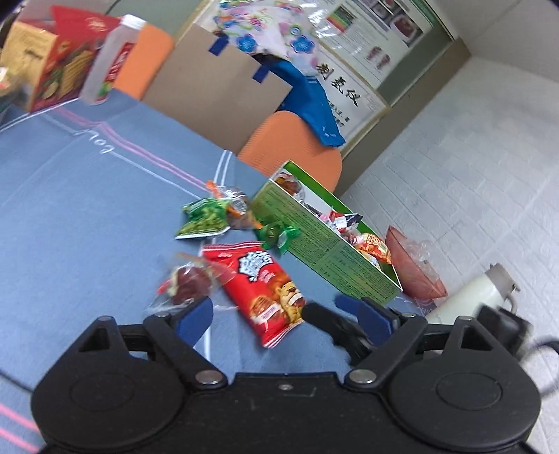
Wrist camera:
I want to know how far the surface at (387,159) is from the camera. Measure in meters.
Depth: 1.101 m.
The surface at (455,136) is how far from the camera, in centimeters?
That's 81.3 cm.
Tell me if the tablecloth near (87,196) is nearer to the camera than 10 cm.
no
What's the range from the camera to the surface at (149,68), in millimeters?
That's 594 mm.
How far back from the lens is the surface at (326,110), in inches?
36.0 in from the camera.
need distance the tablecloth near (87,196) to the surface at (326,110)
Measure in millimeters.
Roughly 924 mm in a straight line.
